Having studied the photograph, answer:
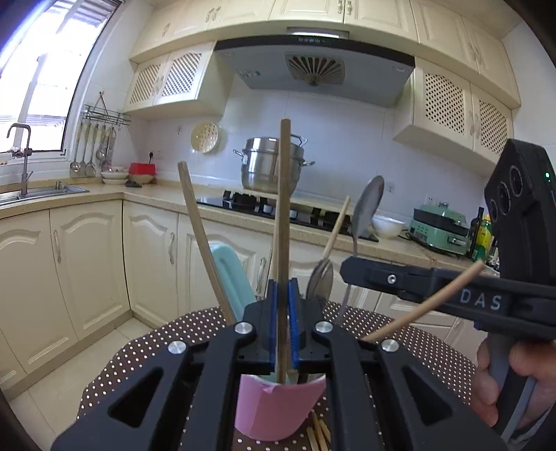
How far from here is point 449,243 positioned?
618mm

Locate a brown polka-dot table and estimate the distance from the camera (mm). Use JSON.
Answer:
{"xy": [146, 350], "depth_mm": 188}

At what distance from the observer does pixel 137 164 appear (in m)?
1.059

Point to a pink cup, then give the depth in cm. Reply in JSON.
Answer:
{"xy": [278, 406], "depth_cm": 10.5}

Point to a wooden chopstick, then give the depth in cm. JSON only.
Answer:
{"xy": [284, 208], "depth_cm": 11.0}

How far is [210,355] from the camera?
6.1 centimetres

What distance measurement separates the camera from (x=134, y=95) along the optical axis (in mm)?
913

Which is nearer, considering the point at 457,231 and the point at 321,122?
the point at 457,231

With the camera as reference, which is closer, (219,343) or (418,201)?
(219,343)

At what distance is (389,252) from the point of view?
22.59 inches

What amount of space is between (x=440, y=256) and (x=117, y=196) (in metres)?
1.338

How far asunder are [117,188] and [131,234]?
28.3 centimetres

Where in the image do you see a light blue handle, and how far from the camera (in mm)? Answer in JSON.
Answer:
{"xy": [231, 278], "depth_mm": 154}

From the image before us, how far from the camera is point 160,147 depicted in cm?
119.3

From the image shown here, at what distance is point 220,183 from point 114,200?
592mm

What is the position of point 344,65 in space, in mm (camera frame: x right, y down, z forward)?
(267, -681, 647)

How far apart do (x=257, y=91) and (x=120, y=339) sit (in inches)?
61.12

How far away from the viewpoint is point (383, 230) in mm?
739

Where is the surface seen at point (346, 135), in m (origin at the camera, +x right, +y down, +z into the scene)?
(0.339, -0.488, 0.968)

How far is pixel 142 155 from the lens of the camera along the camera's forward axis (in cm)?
123.5

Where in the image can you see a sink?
(35,193)
